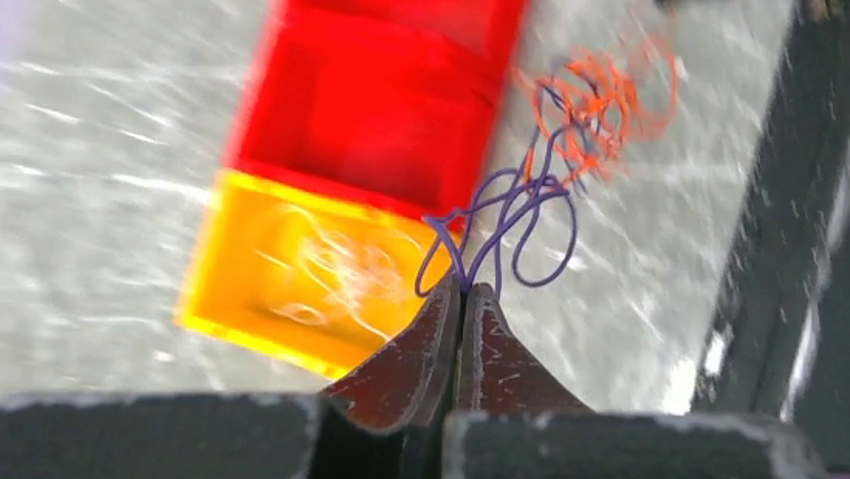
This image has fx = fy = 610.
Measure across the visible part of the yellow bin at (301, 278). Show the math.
Real size: about 11.7 cm
Edges: (283, 359), (332, 200)
Size in pixels = sqrt((332 - 283)^2 + (359 - 200)^2) = 166 px
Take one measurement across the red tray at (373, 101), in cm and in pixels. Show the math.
Real size: about 18.2 cm
Edges: (276, 10), (505, 78)
Size in pixels = sqrt((505 - 276)^2 + (78 - 10)^2) = 239 px
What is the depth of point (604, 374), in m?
0.468
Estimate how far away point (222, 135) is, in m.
0.542
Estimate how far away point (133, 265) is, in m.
0.540
